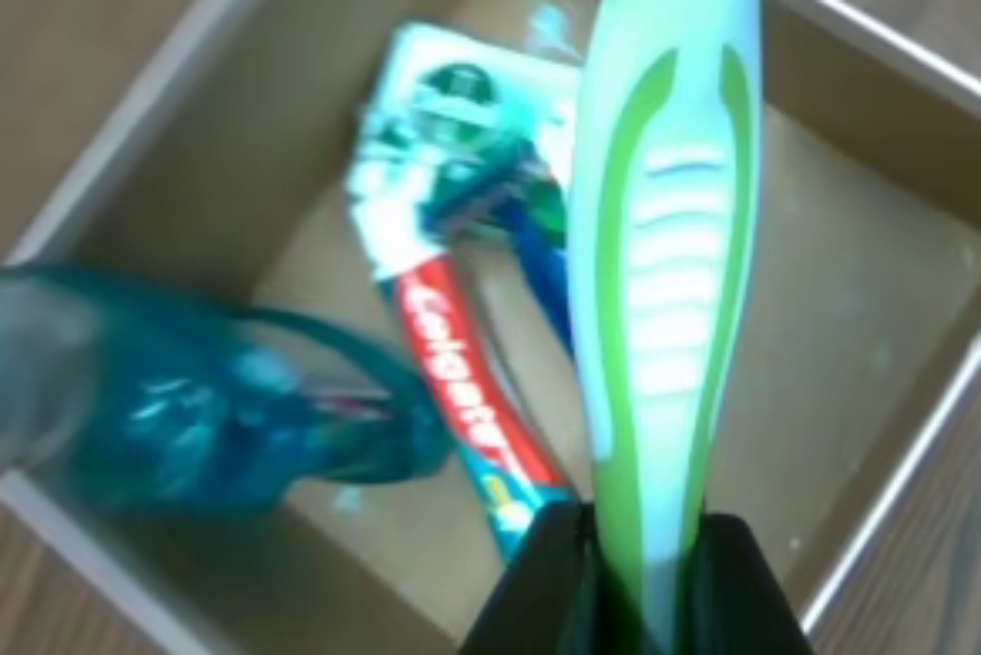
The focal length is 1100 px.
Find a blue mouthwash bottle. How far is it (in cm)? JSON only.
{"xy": [183, 401], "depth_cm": 20.3}
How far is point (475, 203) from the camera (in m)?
0.312
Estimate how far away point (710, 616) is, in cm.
7.2
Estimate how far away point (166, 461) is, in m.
0.200
